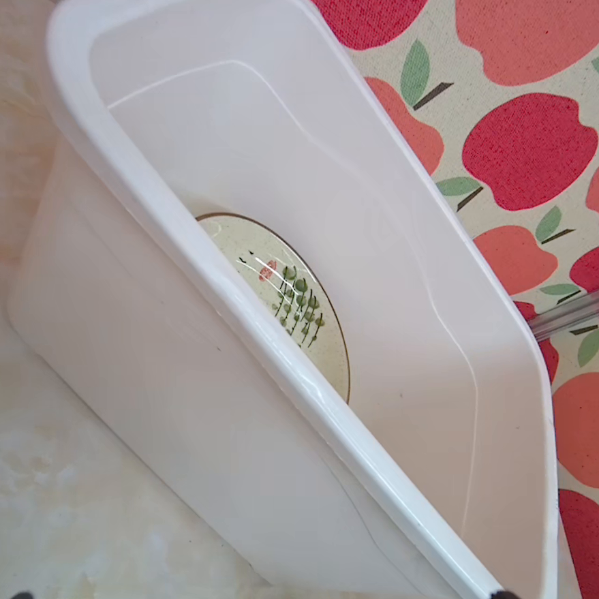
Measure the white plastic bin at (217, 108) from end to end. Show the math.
Physical span ≈ 28.3 cm
Endpoints: (57, 8), (456, 598)
Apparent span = √((456 − 57)² + (598 − 8)²) = 712 px
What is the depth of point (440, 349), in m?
0.39
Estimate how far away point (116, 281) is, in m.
0.20
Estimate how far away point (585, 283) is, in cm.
79.7
